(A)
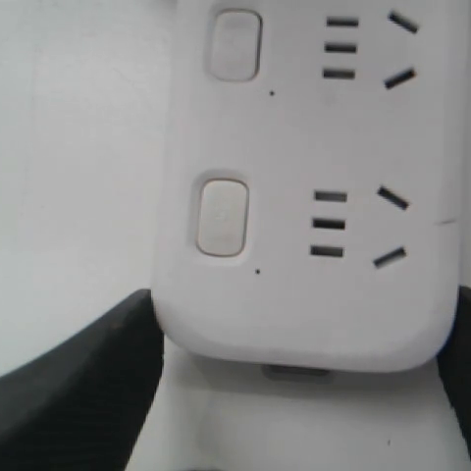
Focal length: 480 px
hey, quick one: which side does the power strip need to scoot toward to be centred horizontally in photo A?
Left.
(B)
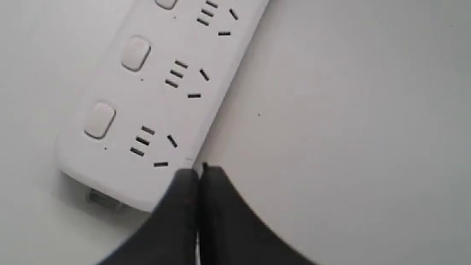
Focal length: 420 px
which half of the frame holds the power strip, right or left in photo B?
Left.
